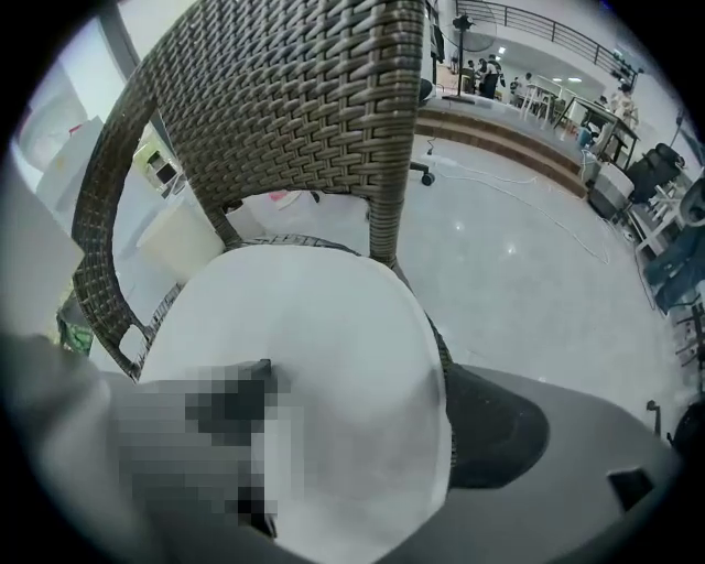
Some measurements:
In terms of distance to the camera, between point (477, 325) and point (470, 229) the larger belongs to point (470, 229).
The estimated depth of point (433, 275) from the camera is 0.51 m.
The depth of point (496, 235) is 0.55 m.
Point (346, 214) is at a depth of 0.66 m.
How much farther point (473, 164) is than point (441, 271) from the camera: 0.34 m.
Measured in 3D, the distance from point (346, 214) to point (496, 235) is 0.63 m.
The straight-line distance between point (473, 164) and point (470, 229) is 0.72 m.
